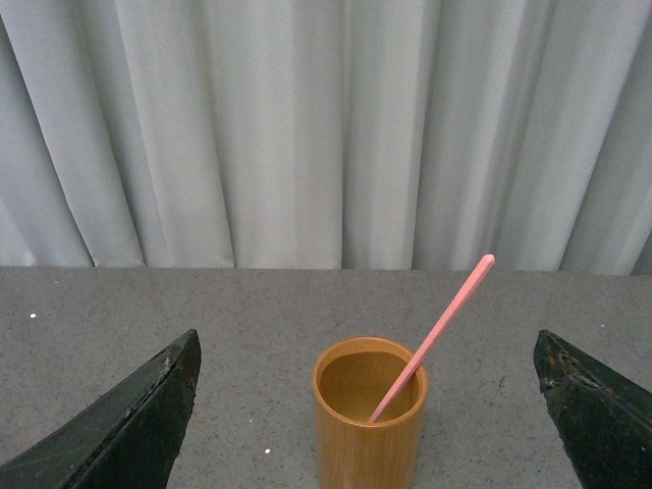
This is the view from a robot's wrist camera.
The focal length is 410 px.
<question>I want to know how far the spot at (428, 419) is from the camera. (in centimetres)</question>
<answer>40 centimetres</answer>
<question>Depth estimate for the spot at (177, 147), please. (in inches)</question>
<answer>21 inches</answer>
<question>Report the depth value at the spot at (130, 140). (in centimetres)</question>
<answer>55 centimetres</answer>
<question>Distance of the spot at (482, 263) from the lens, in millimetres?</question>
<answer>259 millimetres</answer>
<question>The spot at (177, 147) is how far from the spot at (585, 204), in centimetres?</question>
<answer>61 centimetres</answer>
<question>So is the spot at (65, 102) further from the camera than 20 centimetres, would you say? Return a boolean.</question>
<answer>true</answer>
